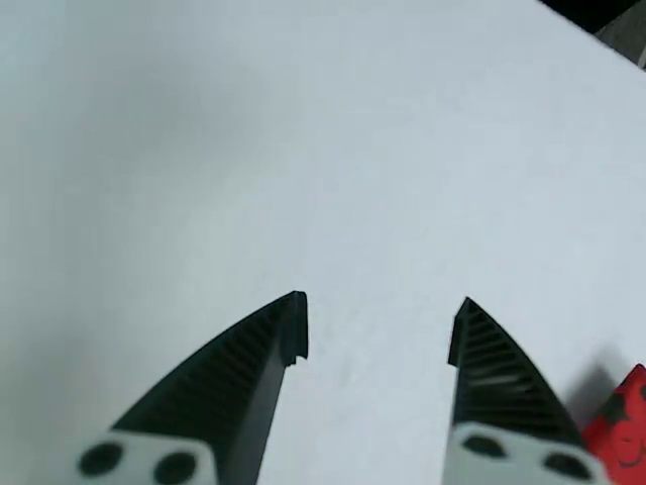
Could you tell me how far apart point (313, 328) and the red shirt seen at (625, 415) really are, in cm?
Roughly 19.5 cm.
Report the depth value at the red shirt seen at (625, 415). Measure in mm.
Around 276 mm.
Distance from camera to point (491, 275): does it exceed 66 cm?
no
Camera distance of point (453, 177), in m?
I'd estimate 0.315 m.
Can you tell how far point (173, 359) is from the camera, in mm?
Estimated at 285 mm.
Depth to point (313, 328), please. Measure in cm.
Roughly 29.4 cm.
